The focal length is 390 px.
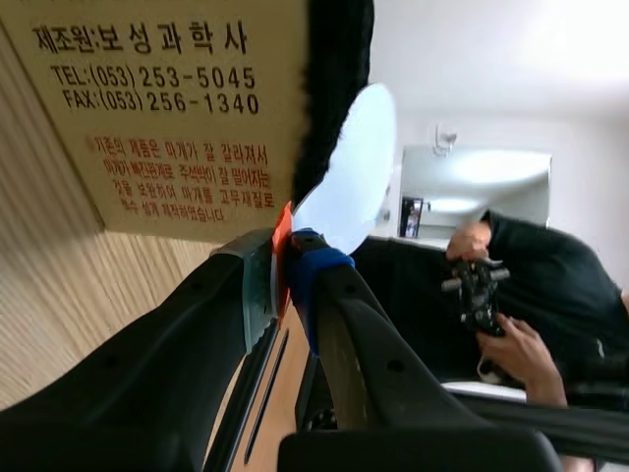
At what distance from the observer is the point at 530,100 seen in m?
2.002

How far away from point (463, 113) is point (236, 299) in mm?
2448

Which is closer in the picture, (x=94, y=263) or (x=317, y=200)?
(x=317, y=200)

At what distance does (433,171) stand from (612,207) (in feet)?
3.338

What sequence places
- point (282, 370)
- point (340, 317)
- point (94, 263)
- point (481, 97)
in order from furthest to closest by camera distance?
point (481, 97) > point (282, 370) > point (94, 263) > point (340, 317)

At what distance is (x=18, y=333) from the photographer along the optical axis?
0.146 metres

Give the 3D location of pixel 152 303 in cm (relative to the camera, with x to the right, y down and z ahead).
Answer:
(-10.0, 4.2, 22.8)

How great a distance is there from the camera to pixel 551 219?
219.1cm

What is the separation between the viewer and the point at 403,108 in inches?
91.43

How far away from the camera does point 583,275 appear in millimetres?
781

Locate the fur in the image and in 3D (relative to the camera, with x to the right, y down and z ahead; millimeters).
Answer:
(334, 88), at (4, -42, 112)

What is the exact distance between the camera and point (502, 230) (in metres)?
0.814

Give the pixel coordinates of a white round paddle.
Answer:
(350, 171)

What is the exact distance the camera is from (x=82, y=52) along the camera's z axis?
0.123 meters

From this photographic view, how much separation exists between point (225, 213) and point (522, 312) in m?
0.799

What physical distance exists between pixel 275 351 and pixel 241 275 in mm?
452

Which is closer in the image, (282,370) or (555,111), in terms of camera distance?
(282,370)

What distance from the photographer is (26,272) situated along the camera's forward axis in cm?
14.6

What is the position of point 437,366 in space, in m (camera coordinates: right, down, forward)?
(0.239, 0.271, 0.783)
